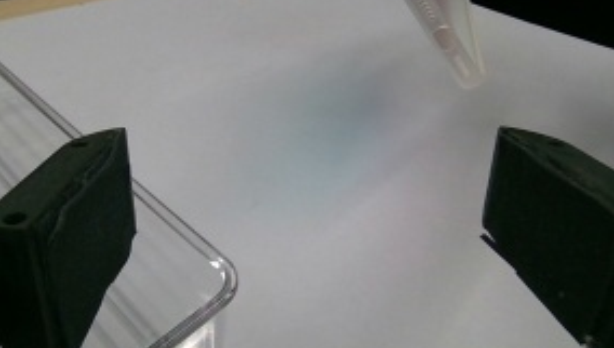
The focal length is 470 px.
Q: Along the viewing direction, how far away is the surface at (303, 336)?
A: Around 7.9 in
Q: Estimate the camera's range to the surface at (39, 232).
A: Around 2.6 in
Q: Give the depth of the surface at (597, 279) relative to the camera.
A: Around 3.0 in
Q: Say whether the surface at (344, 135) sits closer to the lens than the surface at (238, 61) does.
A: Yep
Q: What's farther from the viewpoint: the surface at (364, 208) or the surface at (537, 102)?
A: The surface at (537, 102)
